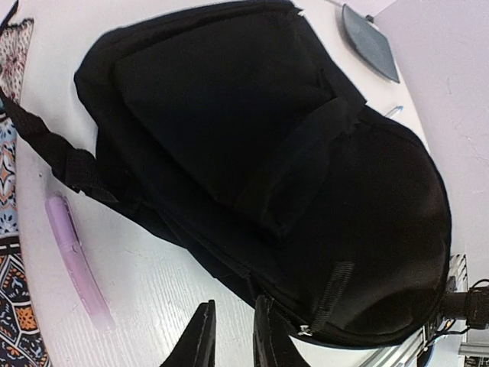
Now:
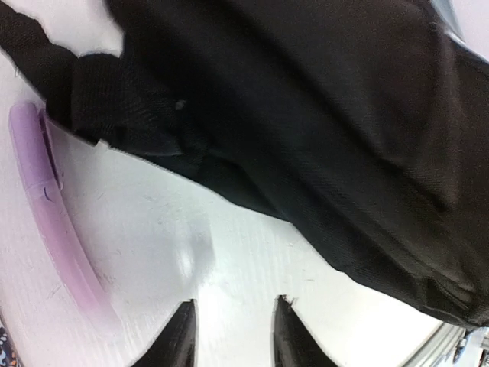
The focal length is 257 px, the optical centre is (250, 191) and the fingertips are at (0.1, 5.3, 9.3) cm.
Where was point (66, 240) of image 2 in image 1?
[85, 274]
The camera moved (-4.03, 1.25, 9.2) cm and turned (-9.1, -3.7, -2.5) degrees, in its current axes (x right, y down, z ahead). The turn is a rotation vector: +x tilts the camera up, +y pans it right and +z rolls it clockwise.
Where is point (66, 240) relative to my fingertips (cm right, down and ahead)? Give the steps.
Same point in image 1: (85, 274)
Lens distortion: too large to triangulate
Depth ≈ 11.0 cm
Right of the camera ≈ -9.7 cm
Down from the camera ≈ 2.6 cm
From the fingertips = (right, down, depth) − fingertips = (-9.7, 2.6, 11.0) − (0.1, 5.3, 9.3) = (-9.8, -2.7, 1.7) cm
Between the fingers? no
